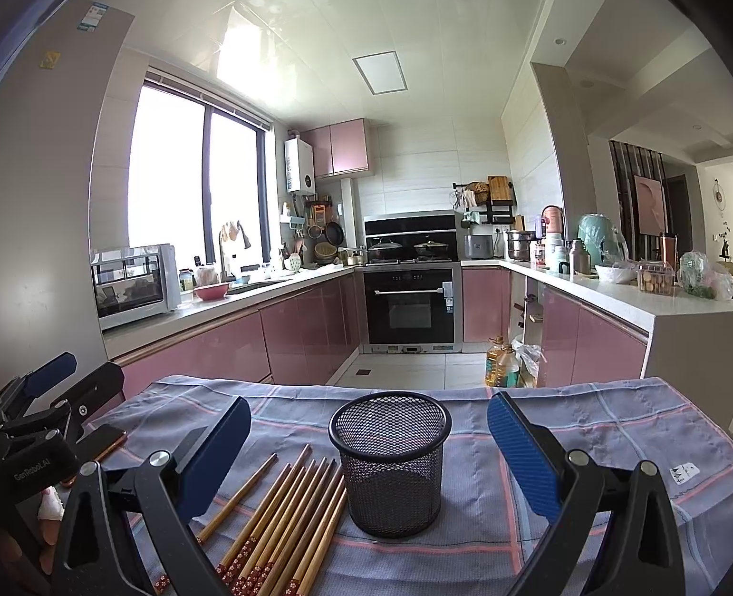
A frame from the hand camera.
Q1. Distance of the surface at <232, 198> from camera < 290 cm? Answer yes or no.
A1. yes

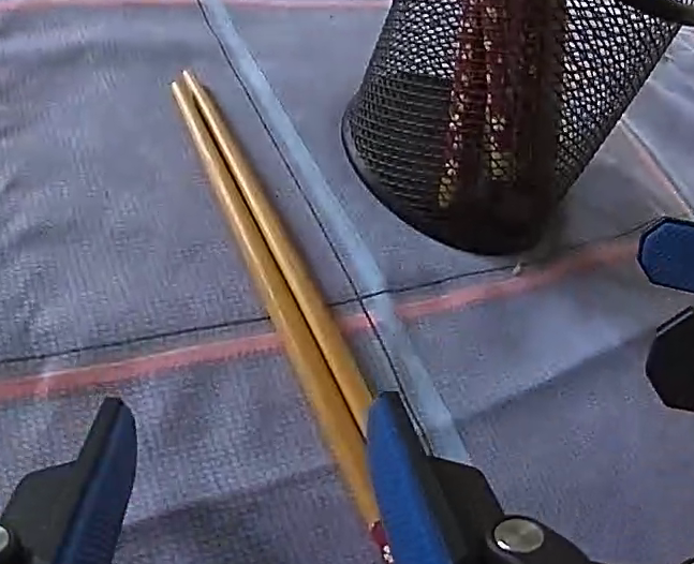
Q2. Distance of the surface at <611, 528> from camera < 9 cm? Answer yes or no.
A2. no

